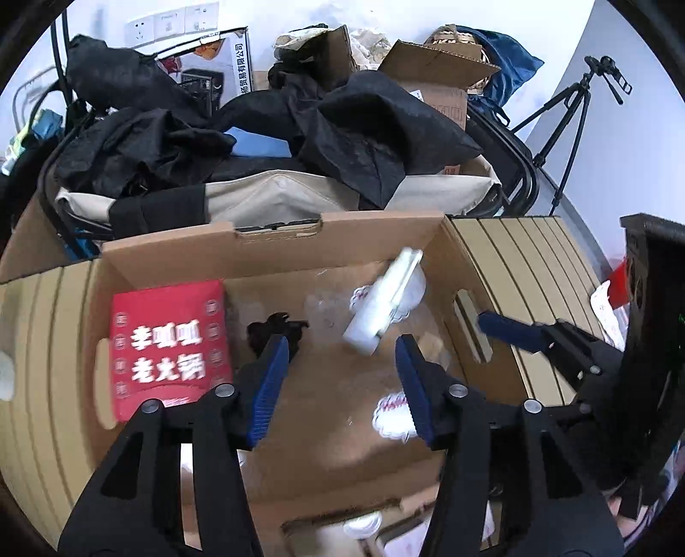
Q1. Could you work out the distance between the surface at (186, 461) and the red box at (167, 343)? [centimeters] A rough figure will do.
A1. My estimate is 10 cm.

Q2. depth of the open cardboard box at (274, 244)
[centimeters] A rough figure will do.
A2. Around 21 cm.

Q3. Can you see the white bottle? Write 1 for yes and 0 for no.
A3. 1

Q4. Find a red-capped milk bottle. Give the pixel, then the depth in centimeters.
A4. I can't see the red-capped milk bottle here.

